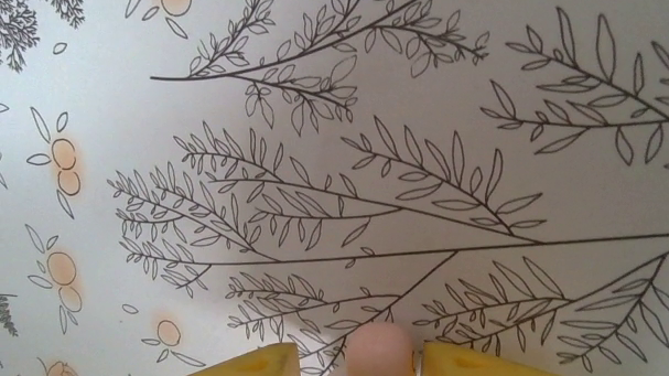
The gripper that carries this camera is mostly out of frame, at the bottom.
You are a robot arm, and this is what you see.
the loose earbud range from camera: 0.090 m.
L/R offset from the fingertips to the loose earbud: 0.004 m to the right.
